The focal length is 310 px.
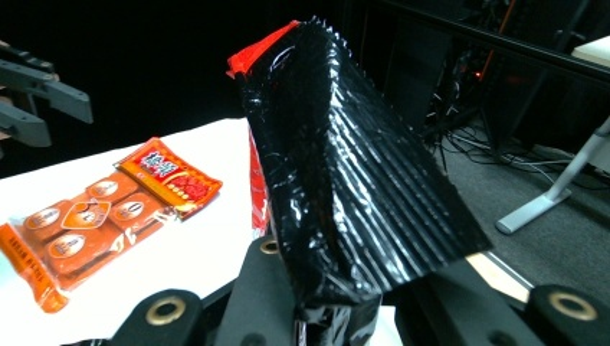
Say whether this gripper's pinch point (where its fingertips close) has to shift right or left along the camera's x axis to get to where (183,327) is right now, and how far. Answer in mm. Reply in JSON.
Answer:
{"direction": "left", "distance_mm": 30}

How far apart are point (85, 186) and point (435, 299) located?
1.851ft

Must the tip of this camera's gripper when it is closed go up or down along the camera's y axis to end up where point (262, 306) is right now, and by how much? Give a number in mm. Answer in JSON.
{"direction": "down", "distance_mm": 19}

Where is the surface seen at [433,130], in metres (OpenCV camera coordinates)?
(0.719, -0.235, 1.737)

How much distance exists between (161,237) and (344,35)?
1.298 meters

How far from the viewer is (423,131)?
1.708 metres

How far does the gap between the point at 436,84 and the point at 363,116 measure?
1.667 meters

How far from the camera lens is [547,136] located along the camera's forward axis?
1768mm

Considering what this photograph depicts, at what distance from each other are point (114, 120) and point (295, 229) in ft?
4.140

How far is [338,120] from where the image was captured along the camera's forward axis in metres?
0.066

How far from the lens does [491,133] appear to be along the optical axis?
1.722 m

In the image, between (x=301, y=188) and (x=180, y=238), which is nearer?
(x=301, y=188)

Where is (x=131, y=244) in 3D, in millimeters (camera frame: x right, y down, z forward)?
(-230, 95, 413)

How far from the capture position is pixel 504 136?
1.524m

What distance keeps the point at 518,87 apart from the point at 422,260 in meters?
1.785

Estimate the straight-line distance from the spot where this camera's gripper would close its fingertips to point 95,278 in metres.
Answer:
0.390

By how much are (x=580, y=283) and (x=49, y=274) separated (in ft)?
5.208

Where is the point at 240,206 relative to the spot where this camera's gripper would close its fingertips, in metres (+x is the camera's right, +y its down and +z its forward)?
(-0.106, 0.045, 0.364)

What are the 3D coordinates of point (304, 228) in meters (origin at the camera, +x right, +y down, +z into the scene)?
(0.000, 0.011, 0.060)

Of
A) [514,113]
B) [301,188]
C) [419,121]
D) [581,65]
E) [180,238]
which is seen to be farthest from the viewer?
[419,121]

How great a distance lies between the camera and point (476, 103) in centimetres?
194.1

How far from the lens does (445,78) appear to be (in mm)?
1679

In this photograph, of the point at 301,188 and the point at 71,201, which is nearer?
the point at 301,188

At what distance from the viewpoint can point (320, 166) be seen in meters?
0.063

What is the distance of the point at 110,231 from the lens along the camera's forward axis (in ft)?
1.335

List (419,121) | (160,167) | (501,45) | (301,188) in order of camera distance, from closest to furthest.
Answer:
(301,188) → (160,167) → (501,45) → (419,121)

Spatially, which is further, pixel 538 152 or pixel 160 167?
pixel 538 152
